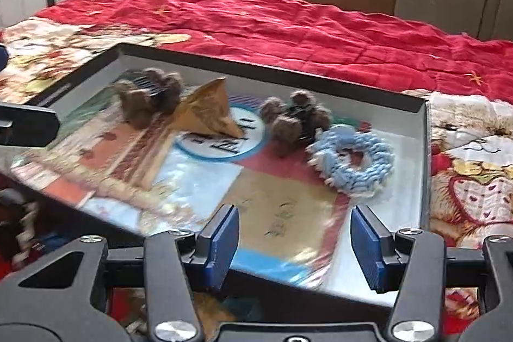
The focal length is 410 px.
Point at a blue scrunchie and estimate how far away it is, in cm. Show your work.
Pixel: (351, 181)
Endpoints: (316, 140), (386, 179)
Span in pixels = √((386 - 316)² + (179 - 140)²) = 80 px
Physical span ≈ 5.9 cm
Depth = focal length · physical span / span in pixels = 410 · 5.9 / 80 = 30.2 cm
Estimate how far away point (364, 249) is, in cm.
11.3
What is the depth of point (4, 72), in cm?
41.3
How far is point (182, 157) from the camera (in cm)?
30.5
